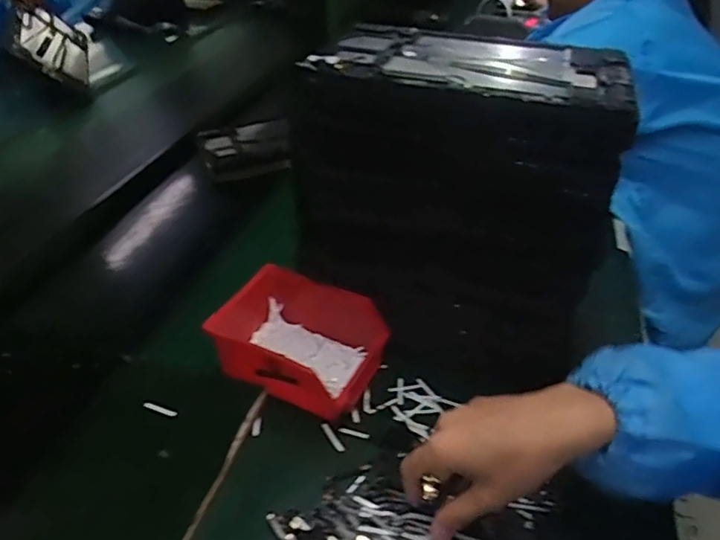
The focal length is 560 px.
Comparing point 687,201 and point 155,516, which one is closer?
point 155,516

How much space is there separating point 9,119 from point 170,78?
2.623 feet

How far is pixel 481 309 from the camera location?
0.52 m

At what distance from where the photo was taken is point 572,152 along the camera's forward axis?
39.3 centimetres

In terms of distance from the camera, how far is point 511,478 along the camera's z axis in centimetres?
35.6

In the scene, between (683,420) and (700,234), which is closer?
(683,420)

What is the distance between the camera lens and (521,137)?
1.301 feet

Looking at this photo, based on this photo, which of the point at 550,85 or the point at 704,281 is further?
the point at 704,281

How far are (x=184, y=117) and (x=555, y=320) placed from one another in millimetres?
1900

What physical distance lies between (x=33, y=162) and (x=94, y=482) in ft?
3.77

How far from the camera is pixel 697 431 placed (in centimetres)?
34.1

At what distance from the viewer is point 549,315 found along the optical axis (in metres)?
0.51

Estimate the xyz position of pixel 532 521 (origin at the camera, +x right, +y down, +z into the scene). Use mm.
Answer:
(135, 196, 440)

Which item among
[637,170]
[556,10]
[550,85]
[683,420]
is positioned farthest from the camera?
[556,10]

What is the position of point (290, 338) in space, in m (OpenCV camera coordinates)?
(-0.072, 0.071, 0.580)

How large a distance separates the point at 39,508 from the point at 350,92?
38.4 centimetres

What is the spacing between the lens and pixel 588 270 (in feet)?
1.54

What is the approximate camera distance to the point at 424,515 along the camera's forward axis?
44.0 centimetres

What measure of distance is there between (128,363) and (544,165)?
1.395 ft

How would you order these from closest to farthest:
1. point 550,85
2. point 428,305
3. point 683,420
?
point 683,420 < point 550,85 < point 428,305

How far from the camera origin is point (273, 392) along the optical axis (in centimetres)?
52.3

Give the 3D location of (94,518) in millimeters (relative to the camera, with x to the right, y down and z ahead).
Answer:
(-201, 188, 428)

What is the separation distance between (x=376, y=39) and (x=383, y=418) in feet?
1.12
